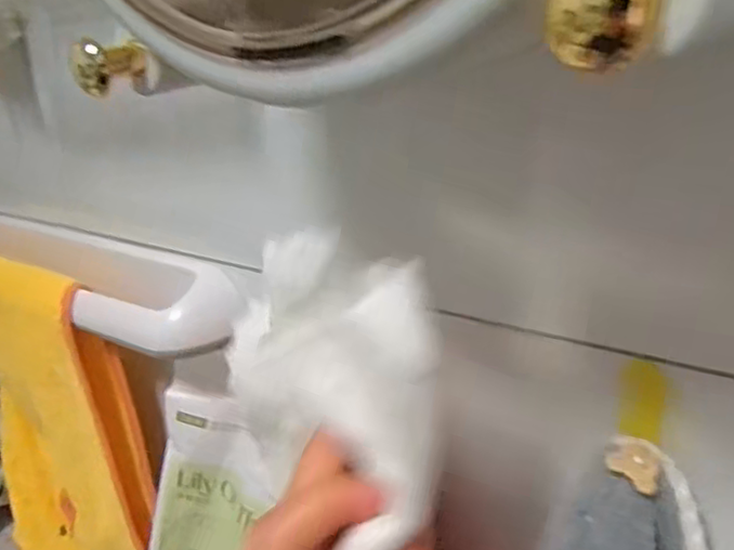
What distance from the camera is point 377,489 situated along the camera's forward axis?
0.645ft

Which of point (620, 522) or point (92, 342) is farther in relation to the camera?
point (92, 342)

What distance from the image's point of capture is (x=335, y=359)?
0.634 feet

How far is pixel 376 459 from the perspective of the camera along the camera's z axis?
0.643ft

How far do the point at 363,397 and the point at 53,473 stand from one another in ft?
1.954

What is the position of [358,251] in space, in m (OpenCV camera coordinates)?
(-0.005, -0.013, 0.383)

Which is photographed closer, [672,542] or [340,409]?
[340,409]

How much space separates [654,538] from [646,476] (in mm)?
29

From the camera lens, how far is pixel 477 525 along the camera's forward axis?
36.0 centimetres

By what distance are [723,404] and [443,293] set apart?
12.5cm

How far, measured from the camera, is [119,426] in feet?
1.818

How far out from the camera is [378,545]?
0.197 meters

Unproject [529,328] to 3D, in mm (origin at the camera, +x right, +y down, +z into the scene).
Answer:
(75, 25, 326)

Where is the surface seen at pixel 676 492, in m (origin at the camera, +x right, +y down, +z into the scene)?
(0.126, 0.089, 0.288)

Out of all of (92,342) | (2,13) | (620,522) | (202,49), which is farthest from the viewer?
(92,342)

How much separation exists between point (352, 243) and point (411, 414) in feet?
0.618

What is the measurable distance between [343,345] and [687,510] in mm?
184

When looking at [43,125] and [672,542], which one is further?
[43,125]

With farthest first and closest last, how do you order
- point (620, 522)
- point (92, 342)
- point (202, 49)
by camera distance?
point (92, 342) → point (620, 522) → point (202, 49)

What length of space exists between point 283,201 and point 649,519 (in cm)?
23.9

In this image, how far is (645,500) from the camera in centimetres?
28.2

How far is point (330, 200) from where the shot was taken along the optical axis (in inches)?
15.05

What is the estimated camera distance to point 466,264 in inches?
12.96
